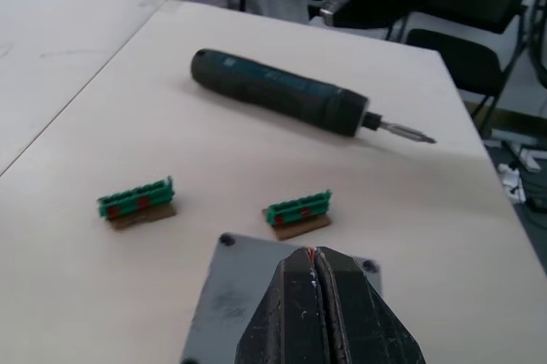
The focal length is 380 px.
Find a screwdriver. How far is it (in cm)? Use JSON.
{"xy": [337, 110], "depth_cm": 30.7}
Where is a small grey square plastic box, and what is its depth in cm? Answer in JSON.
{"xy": [244, 262], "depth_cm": 16.0}
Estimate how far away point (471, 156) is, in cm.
33.9
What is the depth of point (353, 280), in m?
0.071
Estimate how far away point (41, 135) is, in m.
0.278
